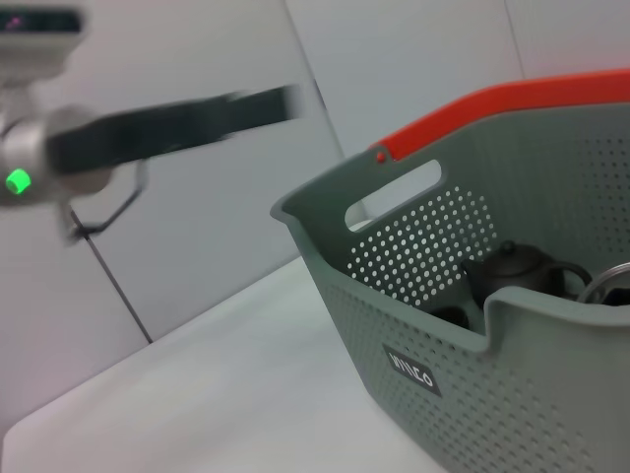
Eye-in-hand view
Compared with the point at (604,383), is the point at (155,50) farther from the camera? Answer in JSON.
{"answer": true}
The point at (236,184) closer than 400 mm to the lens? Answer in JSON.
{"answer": false}
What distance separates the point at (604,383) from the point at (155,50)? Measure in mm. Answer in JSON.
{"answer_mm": 717}
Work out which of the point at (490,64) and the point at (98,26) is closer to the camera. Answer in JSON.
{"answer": "point at (490,64)"}
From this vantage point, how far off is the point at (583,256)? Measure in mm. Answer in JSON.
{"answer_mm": 561}
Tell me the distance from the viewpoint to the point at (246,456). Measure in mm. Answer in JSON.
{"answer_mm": 551}
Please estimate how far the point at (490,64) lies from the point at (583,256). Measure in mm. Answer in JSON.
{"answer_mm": 205}
